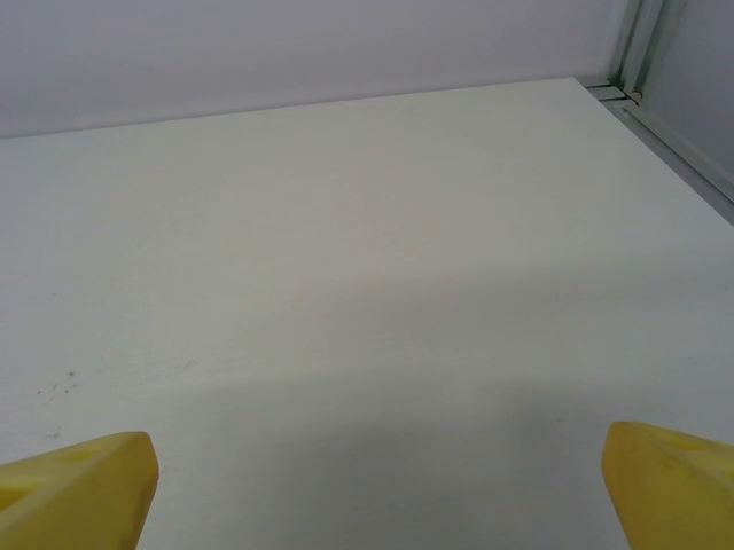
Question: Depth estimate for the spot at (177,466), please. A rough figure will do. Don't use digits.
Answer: Seventeen centimetres

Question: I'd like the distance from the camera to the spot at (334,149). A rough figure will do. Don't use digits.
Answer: Thirty-two centimetres

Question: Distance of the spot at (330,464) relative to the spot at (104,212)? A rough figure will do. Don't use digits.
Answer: Twenty-three centimetres

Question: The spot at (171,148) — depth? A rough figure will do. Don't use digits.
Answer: Thirty-four centimetres

